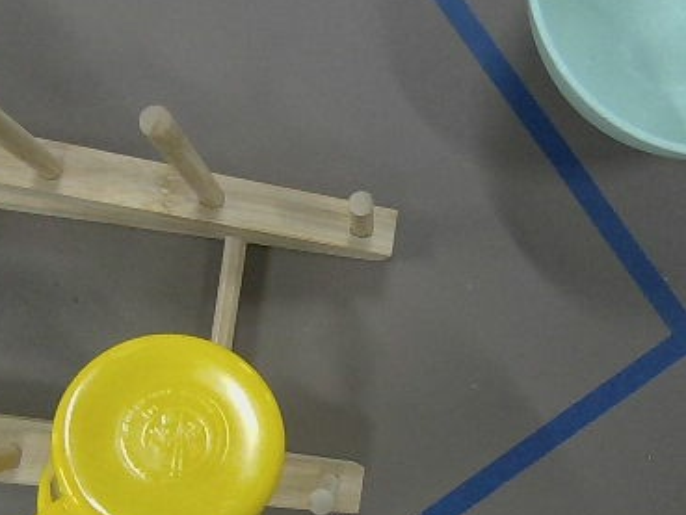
From the lens, the spot at column 417, row 142 is about 36.0 centimetres away.
The segment joining the spot at column 417, row 142 and the spot at column 631, row 261 has a length of 10.0 centimetres.
The spot at column 12, row 287 has a depth from the camera of 35.6 centimetres.
The spot at column 631, row 261 sits 35.2 centimetres from the camera.
